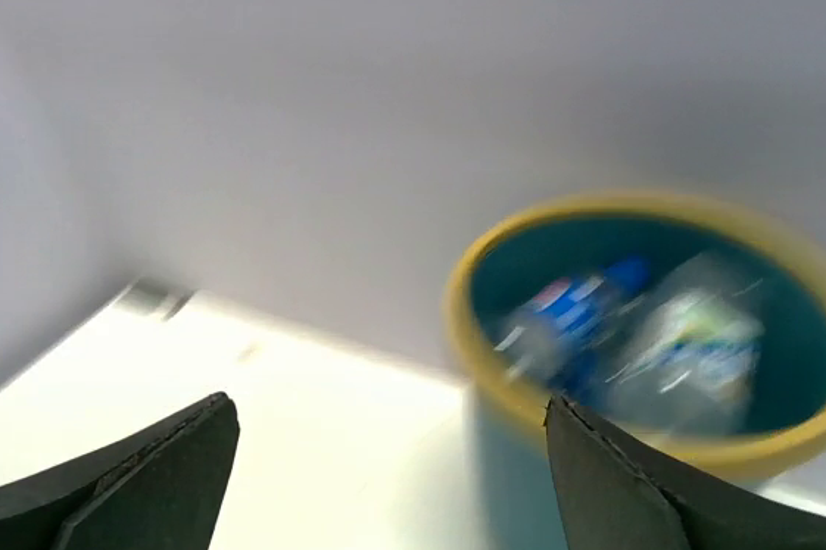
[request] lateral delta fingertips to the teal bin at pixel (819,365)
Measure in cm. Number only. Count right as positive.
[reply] 24.9
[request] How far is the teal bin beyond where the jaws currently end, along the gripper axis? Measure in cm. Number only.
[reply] 12.8
